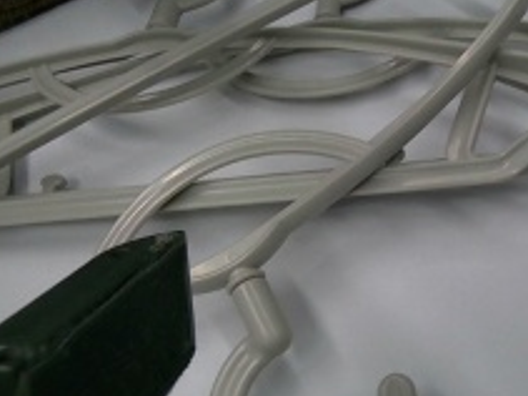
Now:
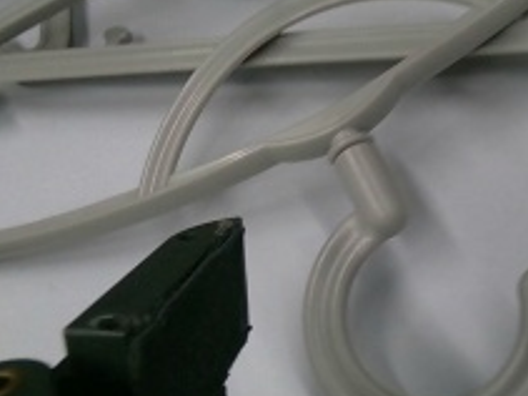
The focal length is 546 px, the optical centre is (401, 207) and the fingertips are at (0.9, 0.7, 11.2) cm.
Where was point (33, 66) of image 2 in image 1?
out of view
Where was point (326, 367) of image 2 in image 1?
out of view
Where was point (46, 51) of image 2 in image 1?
out of view
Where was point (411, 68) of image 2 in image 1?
[296, 213]
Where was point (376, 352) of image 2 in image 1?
out of view
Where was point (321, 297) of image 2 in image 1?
out of view
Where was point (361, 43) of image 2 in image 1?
[258, 191]
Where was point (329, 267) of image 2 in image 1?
[227, 383]
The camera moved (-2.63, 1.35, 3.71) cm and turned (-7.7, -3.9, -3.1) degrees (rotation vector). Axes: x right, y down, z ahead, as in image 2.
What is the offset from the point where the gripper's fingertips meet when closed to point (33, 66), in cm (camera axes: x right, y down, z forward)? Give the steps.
Match in image 1: out of view, so can't triangulate
Estimated depth ~ 18.4 cm
Right of the camera = (x - centre x) * depth / focal length = (33 - 401) * 18.4 / 546 = -12.4 cm
Down from the camera = (y - centre y) * depth / focal length = (66 - 207) * 18.4 / 546 = -4.8 cm
From the fingertips = (right, down, depth) - fingertips = (-12.4, -4.8, 18.4) - (0.9, 0.7, 11.2) = (-13.3, -5.5, 7.2) cm
Is that point where the fingertips would close? no
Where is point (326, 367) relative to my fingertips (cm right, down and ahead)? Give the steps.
Match in image 1: out of view, so can't triangulate
Estimated depth ~ 13.5 cm
Right of the camera = (x - centre x) * depth / focal length = (326 - 401) * 13.5 / 546 = -1.9 cm
Down from the camera = (y - centre y) * depth / focal length = (367 - 207) * 13.5 / 546 = 4.0 cm
From the fingertips = (right, down, depth) - fingertips = (-1.9, 4.0, 13.5) - (0.9, 0.7, 11.2) = (-2.8, 3.3, 2.3) cm
Is that point where the fingertips would close? no
